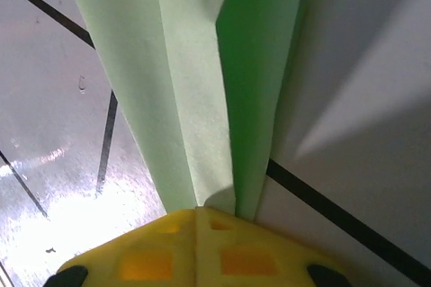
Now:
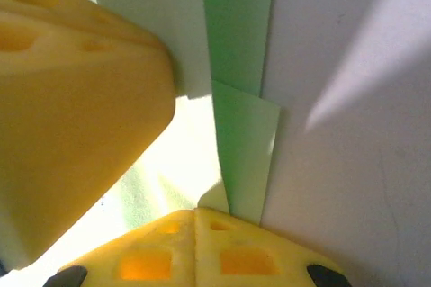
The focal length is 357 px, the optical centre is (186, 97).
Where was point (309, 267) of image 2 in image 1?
on the gripper
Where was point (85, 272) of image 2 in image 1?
on the gripper
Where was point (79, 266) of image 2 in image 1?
on the gripper
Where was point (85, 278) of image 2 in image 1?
on the gripper
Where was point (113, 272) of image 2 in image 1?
on the gripper
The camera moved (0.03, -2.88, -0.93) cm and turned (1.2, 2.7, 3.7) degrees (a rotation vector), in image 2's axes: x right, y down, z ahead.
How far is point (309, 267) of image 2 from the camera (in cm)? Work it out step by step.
Same point in image 1: it moves with the camera, so can't triangulate
Estimated depth ≈ 6.2 cm
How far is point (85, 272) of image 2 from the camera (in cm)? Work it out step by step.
Same point in image 1: it moves with the camera, so can't triangulate
Estimated depth ≈ 6.3 cm
